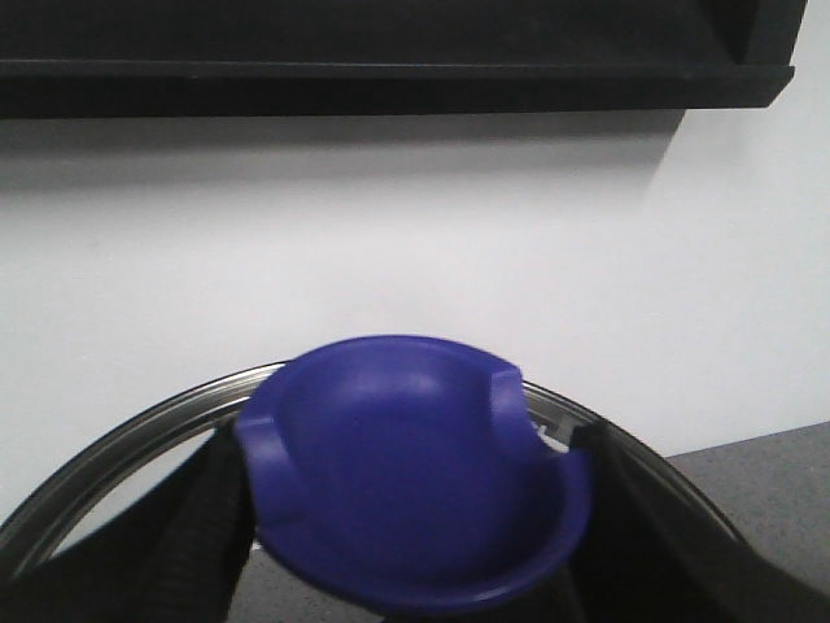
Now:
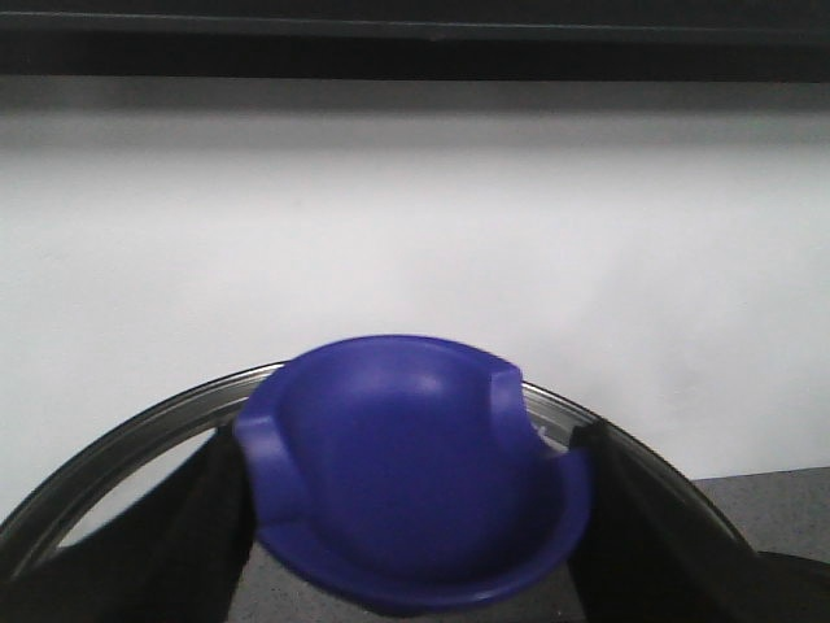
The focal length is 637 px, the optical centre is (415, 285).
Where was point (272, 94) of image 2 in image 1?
[50, 133]
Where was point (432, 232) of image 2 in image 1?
[244, 266]
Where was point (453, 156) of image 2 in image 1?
[257, 189]
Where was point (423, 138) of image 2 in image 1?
[223, 172]
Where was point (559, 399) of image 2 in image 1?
moved
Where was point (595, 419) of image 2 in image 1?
on the gripper
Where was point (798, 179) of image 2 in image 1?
[590, 198]
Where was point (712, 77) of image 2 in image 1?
[482, 109]
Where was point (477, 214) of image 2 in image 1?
[290, 246]
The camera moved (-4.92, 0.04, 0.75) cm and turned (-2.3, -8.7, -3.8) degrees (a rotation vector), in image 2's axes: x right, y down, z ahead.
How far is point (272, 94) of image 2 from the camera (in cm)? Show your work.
In image 1: (50, 133)
Lens distortion: small
Corrected for the turn = (50, 133) rotated by (2.3, 8.7, 3.8) degrees = (177, 98)
Parallax in x = 177 - 272 = -95 px
Pixels from centre = 177 - 415 = -238 px
Depth = (focal length · move right - pixels from centre · move ahead) / parallax = (637 · (-4.92) - (-238) · 0.75) / (-95) = (-3134.04 - (-178.5)) / (-95) = -2955.54 / (-95) = 31.1 cm
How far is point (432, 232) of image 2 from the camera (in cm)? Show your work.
In image 1: (244, 266)
Lens distortion: small
Corrected for the turn = (244, 266) rotated by (2.3, 8.7, 3.8) degrees = (346, 233)
Parallax in x = 346 - 432 = -86 px
Pixels from centre = 346 - 415 = -69 px
Depth = (focal length · move right - pixels from centre · move ahead) / parallax = (637 · (-4.92) - (-69) · 0.75) / (-86) = (-3134.04 - (-51.75)) / (-86) = -3082.29 / (-86) = 35.8 cm
